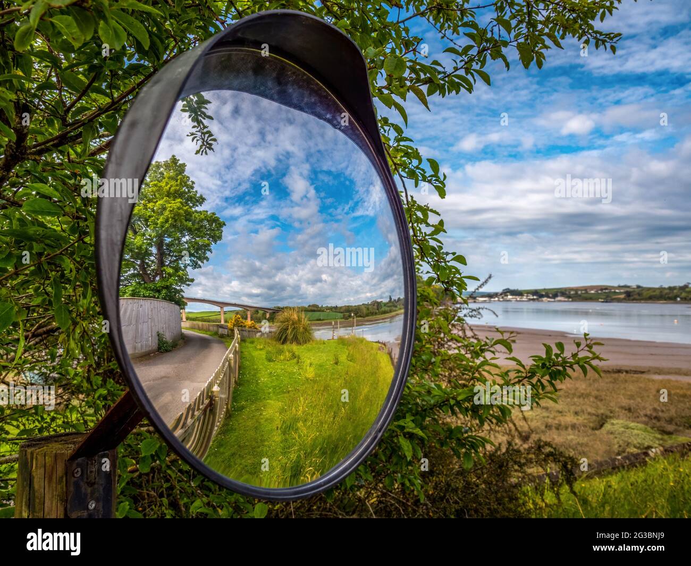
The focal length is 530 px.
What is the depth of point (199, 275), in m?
0.66
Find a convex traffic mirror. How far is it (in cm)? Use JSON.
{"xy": [259, 256], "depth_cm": 70.5}
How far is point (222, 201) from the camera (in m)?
0.68
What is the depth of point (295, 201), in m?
0.76
